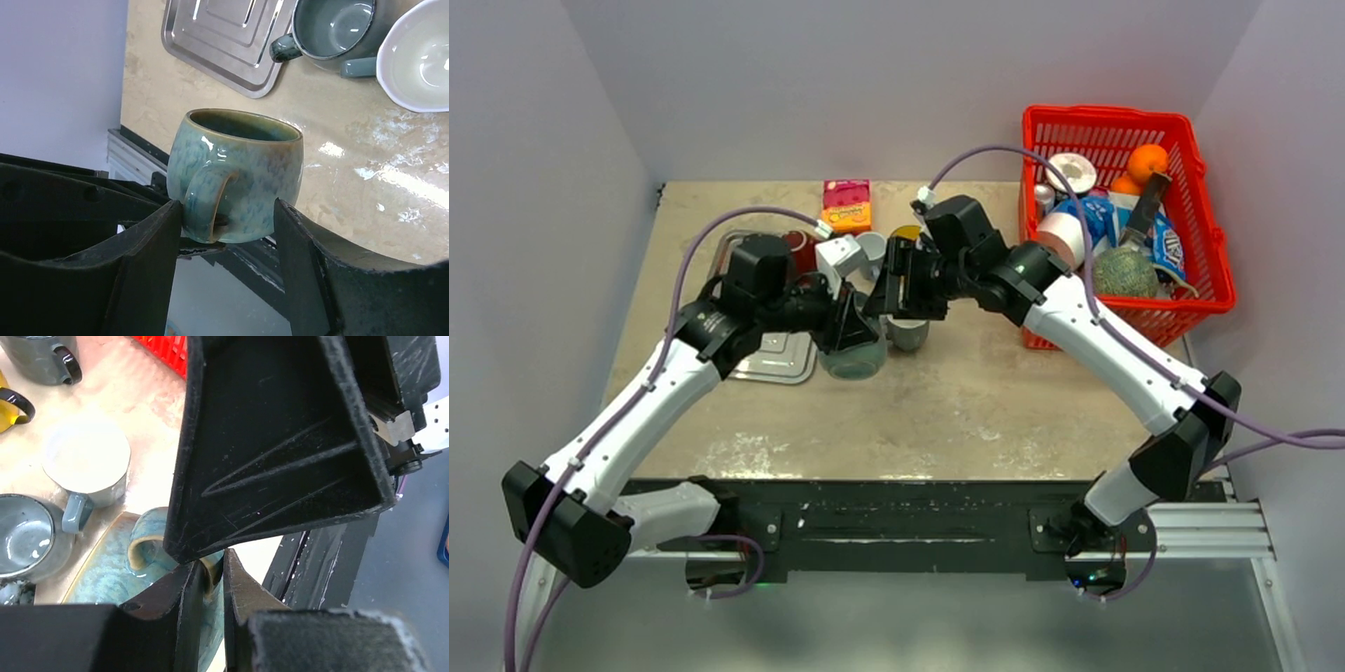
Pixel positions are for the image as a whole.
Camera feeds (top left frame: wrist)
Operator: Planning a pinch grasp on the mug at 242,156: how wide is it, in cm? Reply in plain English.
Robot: I'd estimate 9.4 cm.
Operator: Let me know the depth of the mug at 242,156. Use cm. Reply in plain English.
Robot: 16.4 cm.
